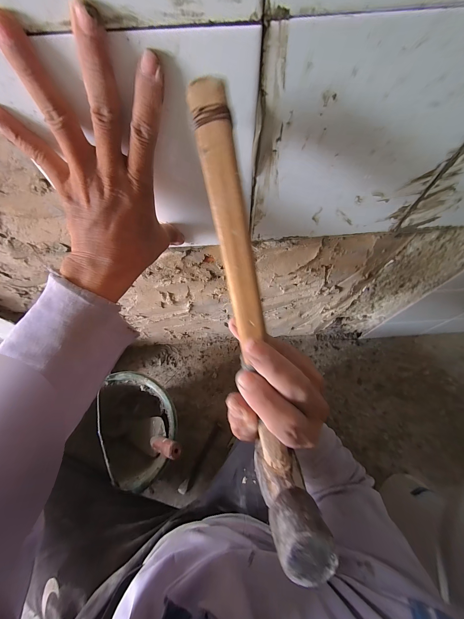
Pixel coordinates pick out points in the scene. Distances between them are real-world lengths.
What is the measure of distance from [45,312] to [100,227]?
83 millimetres

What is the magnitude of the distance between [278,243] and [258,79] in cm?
20.8

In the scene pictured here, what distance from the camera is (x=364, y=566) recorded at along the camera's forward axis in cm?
21.4

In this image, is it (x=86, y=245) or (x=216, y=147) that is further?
(x=86, y=245)

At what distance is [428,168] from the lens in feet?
0.800

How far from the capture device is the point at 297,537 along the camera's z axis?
0.133m

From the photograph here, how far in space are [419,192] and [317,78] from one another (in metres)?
0.183

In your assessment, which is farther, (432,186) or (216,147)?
(432,186)

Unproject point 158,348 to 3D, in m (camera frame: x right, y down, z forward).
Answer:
(-0.251, 0.132, 0.807)

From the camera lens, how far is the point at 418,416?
715mm

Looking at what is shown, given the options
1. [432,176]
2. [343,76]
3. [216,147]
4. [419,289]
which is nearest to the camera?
[216,147]

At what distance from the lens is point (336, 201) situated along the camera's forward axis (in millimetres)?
272

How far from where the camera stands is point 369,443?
71.1 centimetres

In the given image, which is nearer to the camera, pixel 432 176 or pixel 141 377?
pixel 432 176

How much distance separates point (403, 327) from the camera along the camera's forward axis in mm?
776

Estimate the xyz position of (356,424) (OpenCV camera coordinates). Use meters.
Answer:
(0.383, 0.353, 0.728)

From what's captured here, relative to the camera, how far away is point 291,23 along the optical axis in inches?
5.78

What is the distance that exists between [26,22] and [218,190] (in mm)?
149

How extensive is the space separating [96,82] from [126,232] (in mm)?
97

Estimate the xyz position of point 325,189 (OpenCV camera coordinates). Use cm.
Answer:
(10.2, -13.1, 25.7)

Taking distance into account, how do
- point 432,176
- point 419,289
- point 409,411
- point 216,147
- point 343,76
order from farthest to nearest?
point 409,411
point 419,289
point 432,176
point 343,76
point 216,147

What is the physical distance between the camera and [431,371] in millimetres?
790

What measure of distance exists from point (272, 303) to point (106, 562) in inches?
21.12
